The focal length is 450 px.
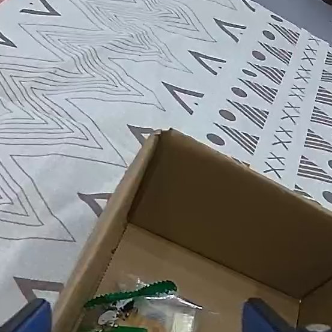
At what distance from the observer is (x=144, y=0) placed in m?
0.53

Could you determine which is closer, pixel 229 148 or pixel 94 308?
pixel 94 308

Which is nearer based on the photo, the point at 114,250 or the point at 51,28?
the point at 114,250

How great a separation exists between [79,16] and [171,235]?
0.969 ft

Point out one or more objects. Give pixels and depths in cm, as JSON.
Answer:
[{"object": "open cardboard box", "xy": [249, 213], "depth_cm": 26.4}]

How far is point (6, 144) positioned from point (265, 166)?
0.23m

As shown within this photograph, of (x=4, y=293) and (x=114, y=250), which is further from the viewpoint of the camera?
(x=114, y=250)

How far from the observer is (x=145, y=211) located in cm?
29.4

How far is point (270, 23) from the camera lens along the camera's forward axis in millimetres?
577

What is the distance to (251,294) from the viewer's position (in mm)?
299

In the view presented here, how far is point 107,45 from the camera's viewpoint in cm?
44.8

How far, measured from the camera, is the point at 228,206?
0.873 feet

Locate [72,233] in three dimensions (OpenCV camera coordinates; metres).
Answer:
(-0.064, 0.046, 0.297)

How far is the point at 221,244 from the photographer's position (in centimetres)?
29.2

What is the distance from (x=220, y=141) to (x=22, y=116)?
17.6 centimetres

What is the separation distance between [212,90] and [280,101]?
82 mm

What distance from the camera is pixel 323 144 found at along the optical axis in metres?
0.45

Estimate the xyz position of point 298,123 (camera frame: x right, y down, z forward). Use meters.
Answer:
(0.142, -0.047, 0.465)
